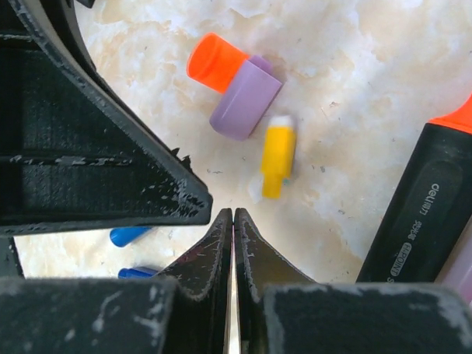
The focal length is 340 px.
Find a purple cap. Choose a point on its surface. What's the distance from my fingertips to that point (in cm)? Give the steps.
Where the fingertips would meet: pixel (234, 216), depth ≈ 14.9 cm
Purple cap: pixel (253, 89), depth ≈ 17.1 cm
Ahead = object depth - fingertip depth = 17.1 - 14.9 = 2.2 cm
Right of the fingertips ≈ 0.9 cm
Down from the fingertips ≈ -6.1 cm
Total distance = sqrt(ahead^2 + right^2 + down^2) = sqrt(2.2^2 + 0.9^2 + (-6.1)^2) = 6.5 cm
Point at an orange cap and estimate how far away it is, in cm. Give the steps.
Position in the image: (217, 58)
Edge pixels: (202, 82), (228, 42)
Size in pixels = sqrt((228 - 202)^2 + (82 - 42)^2) = 48 px
Actual size ≈ 2.5 cm
Distance from the camera = focal length * actual size / size in pixels = 340 * 2.5 / 48 = 17.7 cm
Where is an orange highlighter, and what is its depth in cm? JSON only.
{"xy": [459, 151], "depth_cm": 11.8}
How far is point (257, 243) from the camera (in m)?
0.103
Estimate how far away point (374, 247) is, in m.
0.135
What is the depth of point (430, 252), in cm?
12.2
